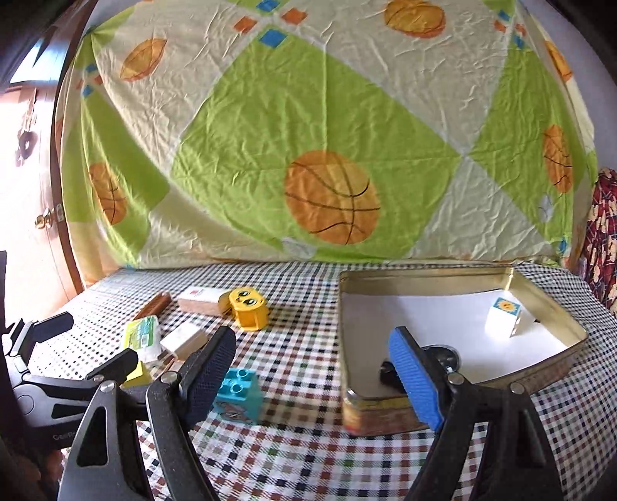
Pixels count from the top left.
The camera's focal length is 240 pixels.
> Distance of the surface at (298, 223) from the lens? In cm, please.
Approx. 39.5 centimetres
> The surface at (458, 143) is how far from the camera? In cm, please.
Approx. 31.3 centimetres
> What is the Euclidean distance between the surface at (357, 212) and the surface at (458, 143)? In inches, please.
Approx. 9.0 inches
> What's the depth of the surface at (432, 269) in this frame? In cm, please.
Approx. 29.8 centimetres
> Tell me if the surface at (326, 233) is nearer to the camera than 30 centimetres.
No
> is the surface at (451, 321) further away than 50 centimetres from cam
No
